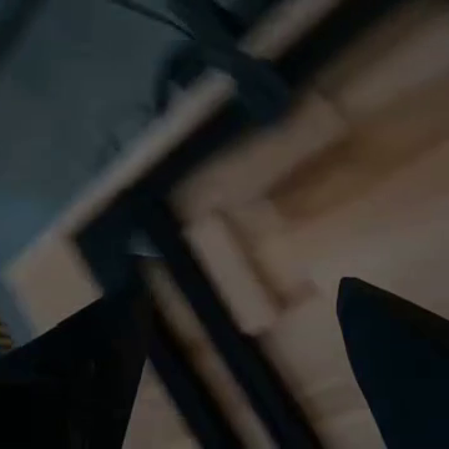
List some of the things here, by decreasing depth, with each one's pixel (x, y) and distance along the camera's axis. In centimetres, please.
1. black metal rail: [104, 243], 27.9 cm
2. light wooden block: [240, 287], 25.0 cm
3. black metal rail: [270, 398], 24.8 cm
4. light wooden block: [240, 175], 23.8 cm
5. black clamp: [215, 31], 20.6 cm

